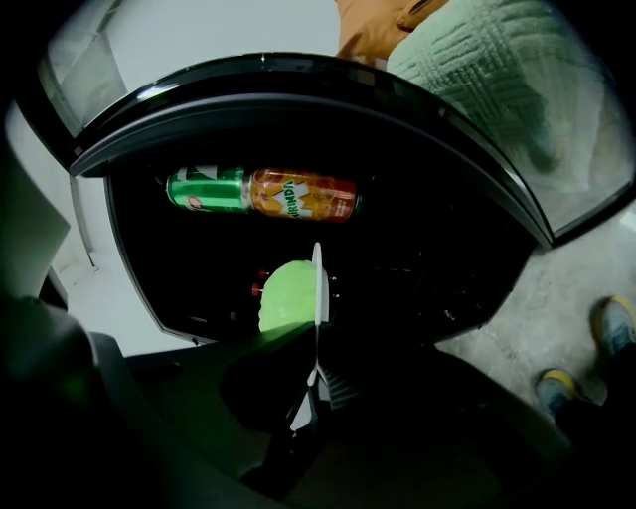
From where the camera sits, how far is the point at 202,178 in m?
0.09

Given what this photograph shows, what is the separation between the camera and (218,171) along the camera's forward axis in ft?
0.29

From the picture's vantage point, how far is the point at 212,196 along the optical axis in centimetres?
9.4

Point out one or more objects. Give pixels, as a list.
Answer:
- orange can [304,195]
